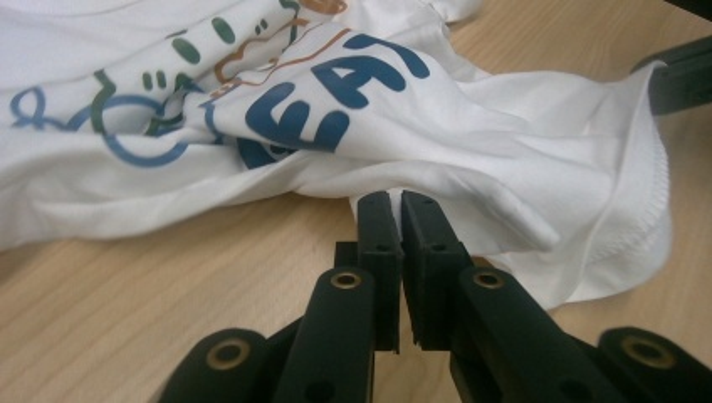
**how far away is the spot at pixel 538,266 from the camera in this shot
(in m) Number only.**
0.136

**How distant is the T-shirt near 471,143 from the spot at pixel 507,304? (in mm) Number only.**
88

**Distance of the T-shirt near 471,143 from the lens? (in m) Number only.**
0.140

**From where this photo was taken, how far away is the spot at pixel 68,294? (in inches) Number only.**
5.2

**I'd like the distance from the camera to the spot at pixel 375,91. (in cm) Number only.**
13.4

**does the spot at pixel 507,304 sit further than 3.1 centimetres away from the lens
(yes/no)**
yes

